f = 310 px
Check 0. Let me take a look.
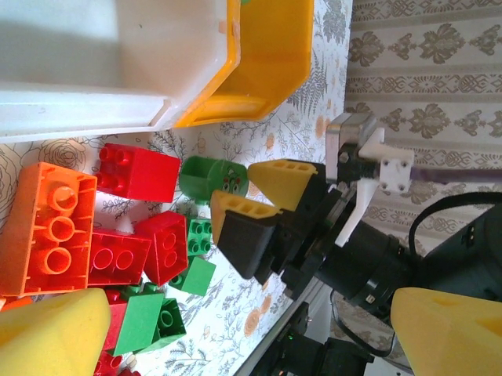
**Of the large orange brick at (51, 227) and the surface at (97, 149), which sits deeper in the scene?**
surface at (97, 149)

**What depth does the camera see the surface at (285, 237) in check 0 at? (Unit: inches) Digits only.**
7.9

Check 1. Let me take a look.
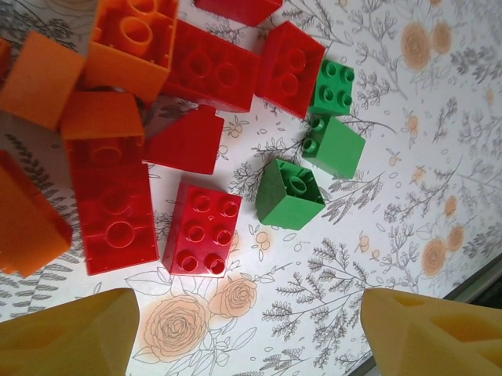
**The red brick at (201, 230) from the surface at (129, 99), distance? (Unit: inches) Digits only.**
2.9

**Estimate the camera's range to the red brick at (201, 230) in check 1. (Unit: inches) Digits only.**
6.3

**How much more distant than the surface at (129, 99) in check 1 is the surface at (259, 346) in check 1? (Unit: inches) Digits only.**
2.7

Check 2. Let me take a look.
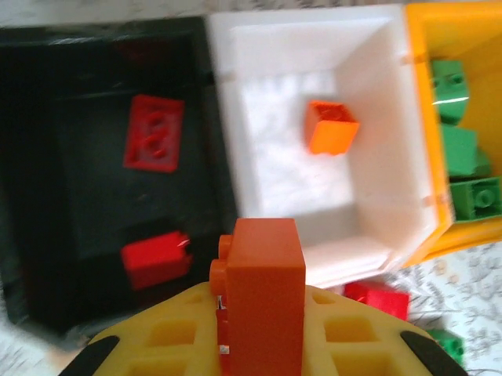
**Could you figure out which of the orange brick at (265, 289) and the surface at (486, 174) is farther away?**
surface at (486, 174)

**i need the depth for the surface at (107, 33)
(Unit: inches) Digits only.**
6.0

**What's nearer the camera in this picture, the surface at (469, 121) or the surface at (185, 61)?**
surface at (185, 61)

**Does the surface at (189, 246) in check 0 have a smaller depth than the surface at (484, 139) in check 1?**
Yes.

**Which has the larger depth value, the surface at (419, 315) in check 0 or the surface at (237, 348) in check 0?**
surface at (237, 348) in check 0

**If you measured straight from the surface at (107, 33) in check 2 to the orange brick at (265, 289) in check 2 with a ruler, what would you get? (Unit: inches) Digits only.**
6.0

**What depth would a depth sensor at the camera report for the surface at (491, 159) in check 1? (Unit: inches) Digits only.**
13.6

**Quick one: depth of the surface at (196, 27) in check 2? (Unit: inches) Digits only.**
6.4

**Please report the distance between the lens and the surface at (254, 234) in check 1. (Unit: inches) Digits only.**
8.0

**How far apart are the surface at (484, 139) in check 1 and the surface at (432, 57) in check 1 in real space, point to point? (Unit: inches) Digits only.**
5.1

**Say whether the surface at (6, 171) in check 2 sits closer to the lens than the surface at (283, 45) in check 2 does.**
Yes.

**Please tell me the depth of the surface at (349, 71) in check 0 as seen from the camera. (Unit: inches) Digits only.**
25.9

